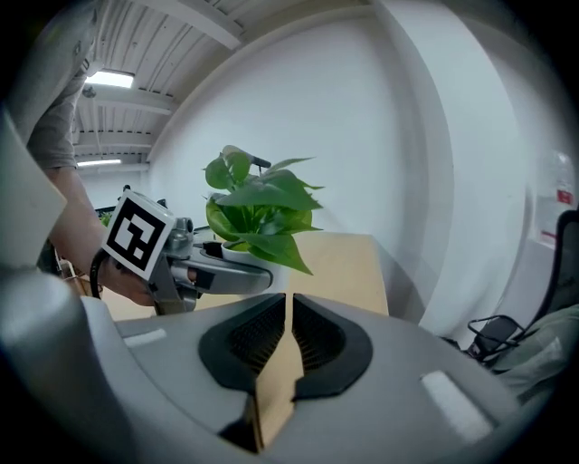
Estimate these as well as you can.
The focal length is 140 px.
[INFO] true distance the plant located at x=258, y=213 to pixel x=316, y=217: 73.2 cm
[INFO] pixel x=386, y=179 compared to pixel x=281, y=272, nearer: Pixel x=281, y=272
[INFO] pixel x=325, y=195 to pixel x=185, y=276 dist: 79.2 cm
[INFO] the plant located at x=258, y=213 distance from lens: 14.9 cm
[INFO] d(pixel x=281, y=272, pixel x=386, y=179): 76.6 cm
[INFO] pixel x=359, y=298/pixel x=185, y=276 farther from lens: Pixel x=359, y=298
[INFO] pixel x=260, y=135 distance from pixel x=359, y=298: 114.6 cm
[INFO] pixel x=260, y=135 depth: 91.0 cm
